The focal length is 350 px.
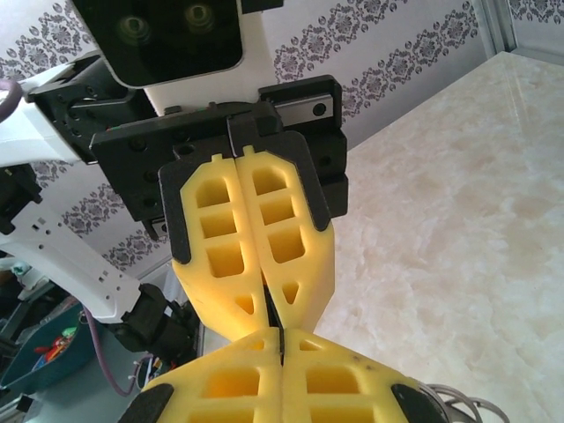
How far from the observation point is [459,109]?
60.1 cm

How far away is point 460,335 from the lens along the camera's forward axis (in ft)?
1.154

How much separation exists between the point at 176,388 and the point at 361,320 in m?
0.399

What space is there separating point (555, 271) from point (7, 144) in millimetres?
502

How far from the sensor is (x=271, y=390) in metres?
0.062

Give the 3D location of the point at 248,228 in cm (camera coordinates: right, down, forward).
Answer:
(-1.0, 0.4, 10.7)

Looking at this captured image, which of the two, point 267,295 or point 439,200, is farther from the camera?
point 439,200

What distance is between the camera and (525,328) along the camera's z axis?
32.3 centimetres

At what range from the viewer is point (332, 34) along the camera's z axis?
2.111 ft

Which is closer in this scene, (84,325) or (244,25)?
(244,25)

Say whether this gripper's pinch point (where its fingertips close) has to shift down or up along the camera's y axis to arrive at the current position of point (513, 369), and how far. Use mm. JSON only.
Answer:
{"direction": "down", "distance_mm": 103}

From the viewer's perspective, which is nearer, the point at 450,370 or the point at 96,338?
the point at 450,370

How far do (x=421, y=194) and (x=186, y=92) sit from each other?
45.4 cm

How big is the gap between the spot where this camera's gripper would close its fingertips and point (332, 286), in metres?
0.031

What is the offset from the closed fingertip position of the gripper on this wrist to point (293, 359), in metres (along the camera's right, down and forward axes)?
(0.002, -0.005, -0.021)

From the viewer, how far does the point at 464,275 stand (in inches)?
15.47

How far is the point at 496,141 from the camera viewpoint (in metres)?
0.502

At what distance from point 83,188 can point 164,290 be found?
28.4cm

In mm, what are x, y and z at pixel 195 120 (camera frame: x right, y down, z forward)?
(-32, -35, 129)

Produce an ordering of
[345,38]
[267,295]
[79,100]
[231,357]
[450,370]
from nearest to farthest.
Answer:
[231,357] < [267,295] < [79,100] < [450,370] < [345,38]

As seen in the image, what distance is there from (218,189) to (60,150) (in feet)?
0.635

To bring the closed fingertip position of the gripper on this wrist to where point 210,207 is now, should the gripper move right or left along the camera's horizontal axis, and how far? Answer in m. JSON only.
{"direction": "left", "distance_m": 0.024}

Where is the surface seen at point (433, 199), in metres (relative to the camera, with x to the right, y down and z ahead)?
(0.218, -0.023, 0.498)

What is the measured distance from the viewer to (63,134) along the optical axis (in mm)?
233

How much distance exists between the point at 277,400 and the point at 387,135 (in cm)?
67.8

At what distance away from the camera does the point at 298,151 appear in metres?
0.119

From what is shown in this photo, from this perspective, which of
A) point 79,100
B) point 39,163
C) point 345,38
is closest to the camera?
point 79,100
